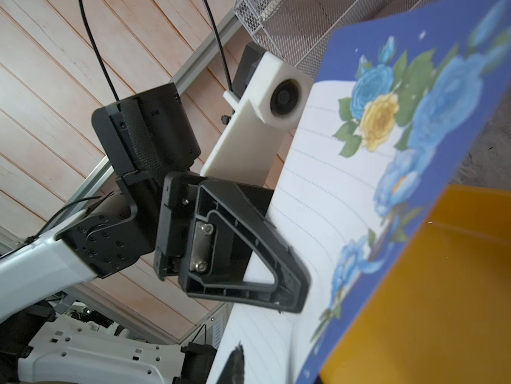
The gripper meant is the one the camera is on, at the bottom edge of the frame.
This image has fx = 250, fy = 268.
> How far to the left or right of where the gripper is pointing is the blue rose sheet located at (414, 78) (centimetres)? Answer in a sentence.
I need to move sideways to line up with the blue rose sheet located at (414, 78), and the move is 3.9 centimetres to the right.
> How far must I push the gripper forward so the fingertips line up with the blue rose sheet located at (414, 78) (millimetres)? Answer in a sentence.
Measured along the approach axis, the fingertips are short of the blue rose sheet located at (414, 78) by 15 millimetres.
